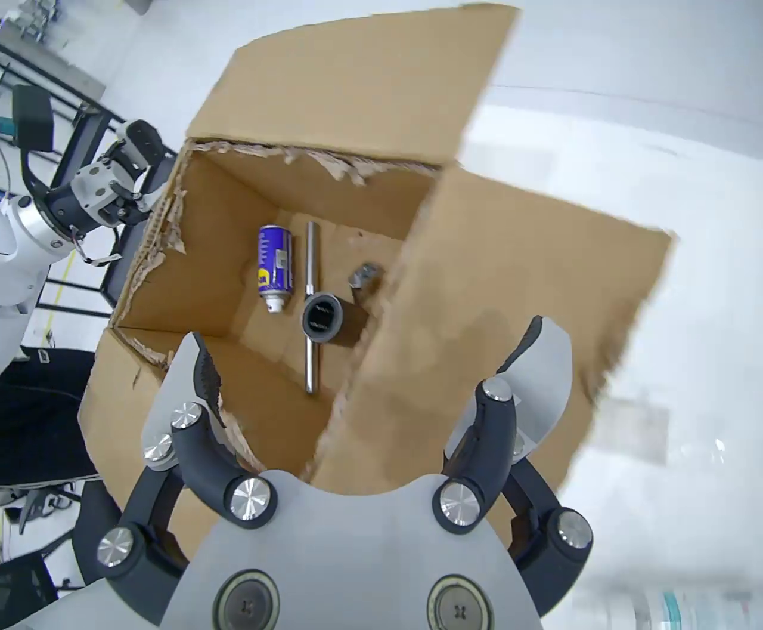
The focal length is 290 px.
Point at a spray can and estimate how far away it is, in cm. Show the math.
Location: (273, 263)
Edges: (273, 225), (275, 313)
Apparent size = √((275 − 273)² + (313 − 225)²) = 88 px
Real size ≈ 11.6 cm
Depth = focal length × real size ÷ apparent size = 290 × 11.6 ÷ 88 = 38.2 cm
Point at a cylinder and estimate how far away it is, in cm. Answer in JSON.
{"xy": [322, 319], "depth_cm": 30.9}
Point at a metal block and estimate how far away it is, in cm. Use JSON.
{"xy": [363, 275], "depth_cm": 33.3}
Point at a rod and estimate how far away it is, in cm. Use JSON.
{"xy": [310, 358], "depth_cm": 35.9}
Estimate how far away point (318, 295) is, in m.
0.300
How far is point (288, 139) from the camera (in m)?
0.226
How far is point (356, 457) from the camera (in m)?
0.163
